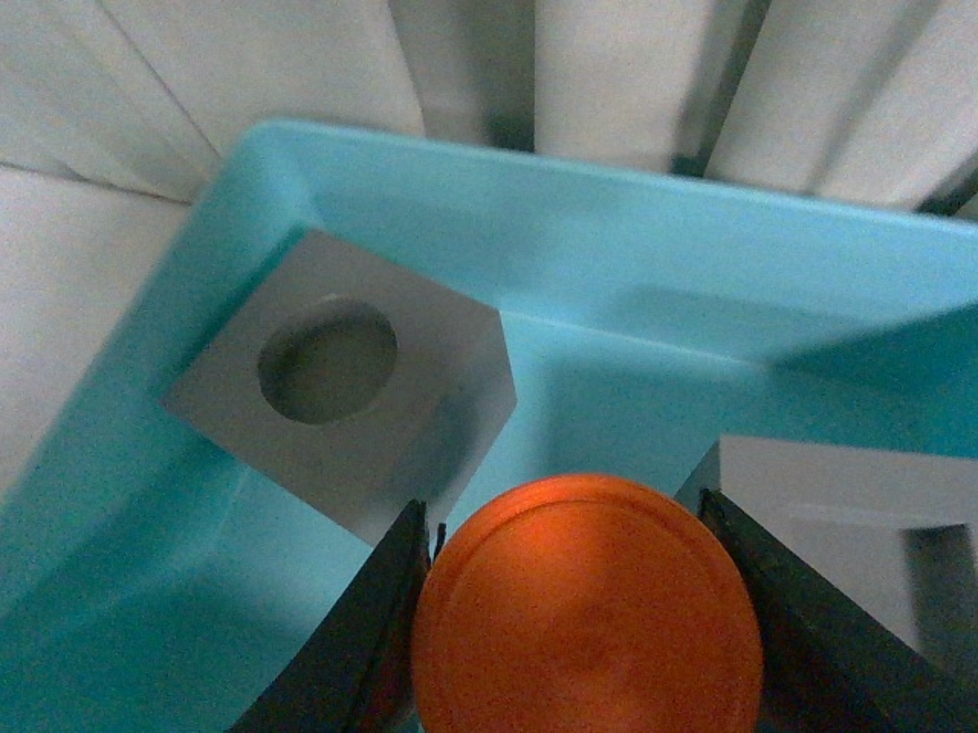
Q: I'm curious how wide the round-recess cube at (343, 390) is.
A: It measures about 11.2 cm.
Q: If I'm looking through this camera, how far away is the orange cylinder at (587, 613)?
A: I'd say 7.9 cm.
